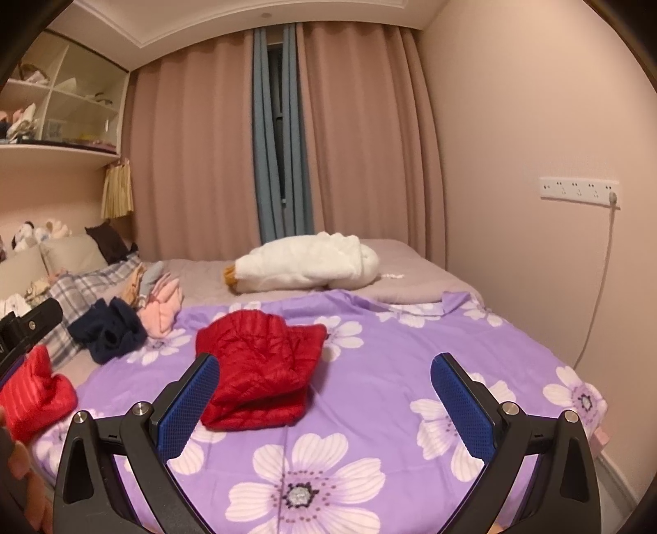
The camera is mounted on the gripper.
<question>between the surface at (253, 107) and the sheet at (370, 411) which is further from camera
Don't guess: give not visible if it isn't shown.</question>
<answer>the surface at (253, 107)</answer>
